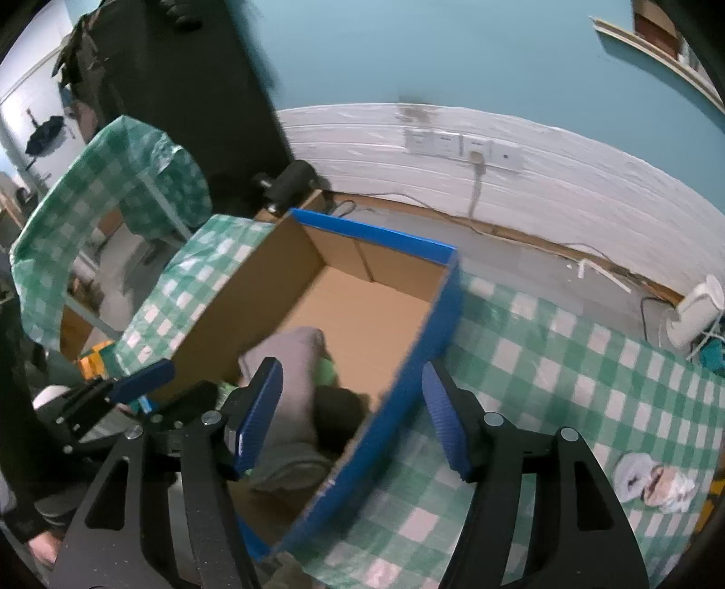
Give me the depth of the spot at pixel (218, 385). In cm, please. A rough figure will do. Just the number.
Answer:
33
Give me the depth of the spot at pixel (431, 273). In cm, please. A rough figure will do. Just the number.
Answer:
27
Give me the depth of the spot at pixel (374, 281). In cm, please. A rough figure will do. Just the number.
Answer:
37
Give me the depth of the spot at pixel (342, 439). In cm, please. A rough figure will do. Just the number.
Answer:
25
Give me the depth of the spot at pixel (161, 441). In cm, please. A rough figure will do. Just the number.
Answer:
7
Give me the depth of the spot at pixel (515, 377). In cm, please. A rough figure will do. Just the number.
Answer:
26
